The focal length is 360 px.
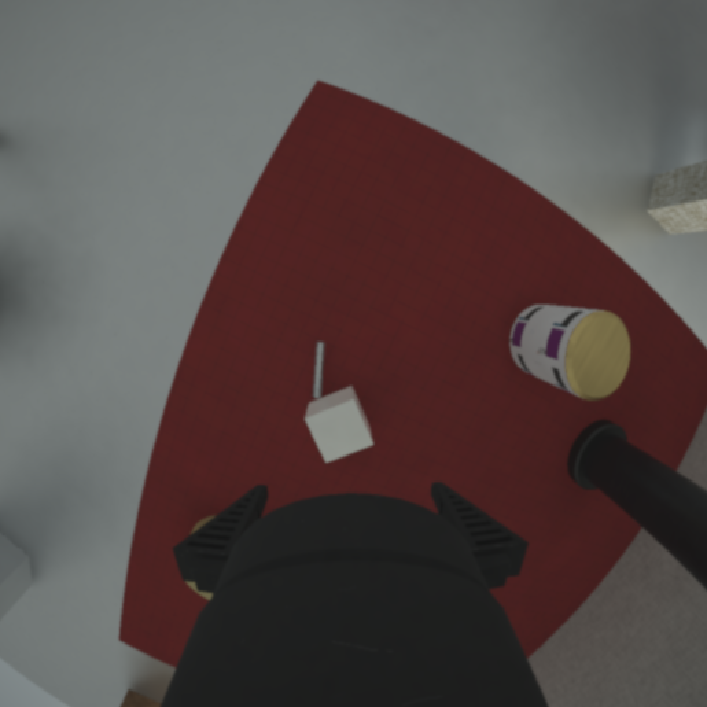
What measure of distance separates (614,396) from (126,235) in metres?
1.278

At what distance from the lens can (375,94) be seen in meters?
0.924

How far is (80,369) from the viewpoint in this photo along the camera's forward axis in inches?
40.45

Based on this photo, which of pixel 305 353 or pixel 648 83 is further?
pixel 648 83

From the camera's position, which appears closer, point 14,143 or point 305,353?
point 305,353

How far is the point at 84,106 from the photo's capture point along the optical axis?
86.4cm

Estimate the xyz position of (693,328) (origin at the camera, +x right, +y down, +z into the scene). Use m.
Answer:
(1.480, -0.117, 1.088)

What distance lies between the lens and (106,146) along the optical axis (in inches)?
35.60

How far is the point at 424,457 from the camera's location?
0.368m

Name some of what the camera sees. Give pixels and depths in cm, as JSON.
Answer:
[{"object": "cube", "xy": [338, 424], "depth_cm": 31.0}, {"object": "can", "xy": [573, 349], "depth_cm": 24.1}]

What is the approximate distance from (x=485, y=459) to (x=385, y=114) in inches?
14.86

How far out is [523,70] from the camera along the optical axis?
0.911 meters

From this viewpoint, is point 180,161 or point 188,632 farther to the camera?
point 180,161

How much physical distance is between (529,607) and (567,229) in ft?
1.759

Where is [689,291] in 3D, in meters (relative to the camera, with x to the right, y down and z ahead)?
(1.427, -0.271, 1.060)

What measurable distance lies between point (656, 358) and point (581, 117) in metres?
1.125

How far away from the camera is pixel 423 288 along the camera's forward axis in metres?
0.339

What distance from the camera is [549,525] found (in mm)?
393
